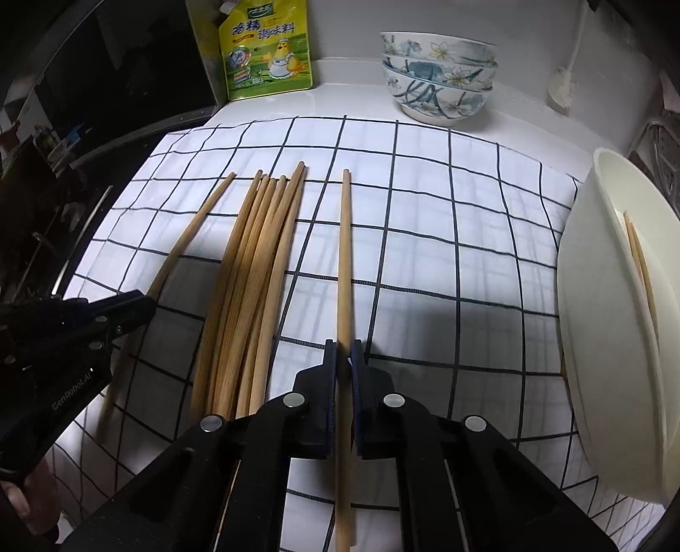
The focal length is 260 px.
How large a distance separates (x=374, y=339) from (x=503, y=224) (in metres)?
0.128

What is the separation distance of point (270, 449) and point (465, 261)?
14.4cm

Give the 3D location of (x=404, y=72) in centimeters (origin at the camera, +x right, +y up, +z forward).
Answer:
(5.7, 19.5, 16.9)

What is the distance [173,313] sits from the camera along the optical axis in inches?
5.54

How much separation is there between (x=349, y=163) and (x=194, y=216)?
0.417 ft

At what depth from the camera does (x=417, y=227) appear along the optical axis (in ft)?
0.522

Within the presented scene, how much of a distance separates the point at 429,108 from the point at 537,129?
0.713 ft

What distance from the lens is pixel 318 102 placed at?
0.253 meters

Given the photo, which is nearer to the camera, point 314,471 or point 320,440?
point 320,440

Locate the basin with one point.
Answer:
(638,255)

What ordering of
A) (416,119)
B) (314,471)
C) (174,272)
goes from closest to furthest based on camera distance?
(314,471) < (174,272) < (416,119)

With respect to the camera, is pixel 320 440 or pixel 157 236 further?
pixel 157 236

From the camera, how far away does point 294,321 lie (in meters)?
0.137

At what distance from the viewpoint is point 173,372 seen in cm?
12.4

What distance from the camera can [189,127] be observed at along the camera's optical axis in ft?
0.855

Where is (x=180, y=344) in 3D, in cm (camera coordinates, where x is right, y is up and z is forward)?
(-9.5, -3.3, 13.2)

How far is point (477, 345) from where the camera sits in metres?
0.126

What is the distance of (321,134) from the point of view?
0.196m
